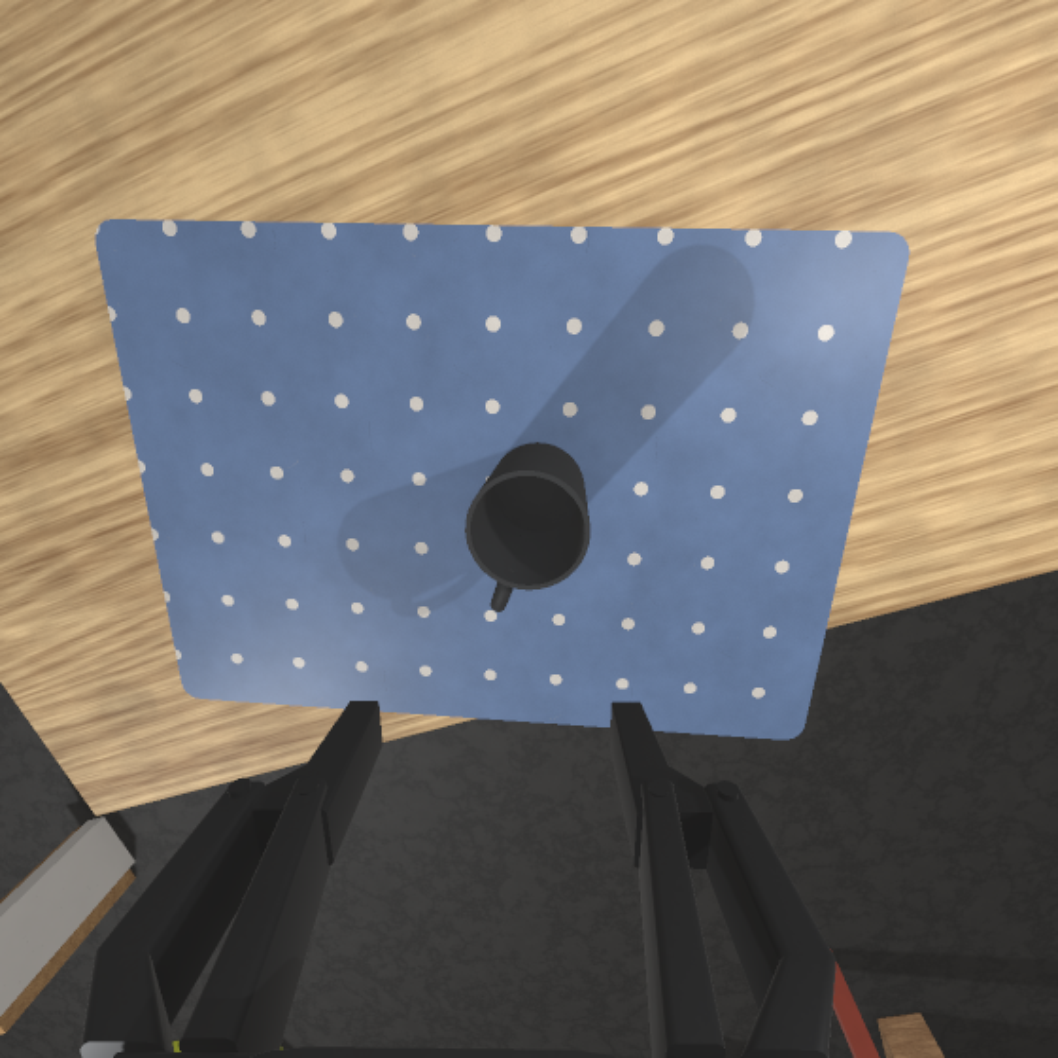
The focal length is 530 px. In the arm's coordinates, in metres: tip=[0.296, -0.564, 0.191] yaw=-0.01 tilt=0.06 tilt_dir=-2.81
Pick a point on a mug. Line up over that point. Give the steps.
Mug: at (529, 520)
Spot straight below the gripper: (539, 504)
Error right in the picture ≈ -0.008 m
Error up in the picture ≈ -0.012 m
Picture right, in the arm's axes = (cos(yaw), sin(yaw)) = (cos(-0.01), sin(-0.01)) = (1.000, -0.010)
Picture up, in the arm's axes = (-sin(yaw), cos(yaw)) = (0.010, 1.000)
Move = error right * picture right + error up * picture up = -0.008 * (1.000, -0.010) + (-0.012) * (0.010, 1.000) = (-0.008, -0.012) m
Goal = tip + move = (0.296, -0.564) + (-0.008, -0.012) = (0.288, -0.576) m
Distance to move = sqrt((-0.008)^2 + (-0.012)^2) = 0.014 m
Already lined up (within 0.02 m)? 0.014 < 0.02, so yes
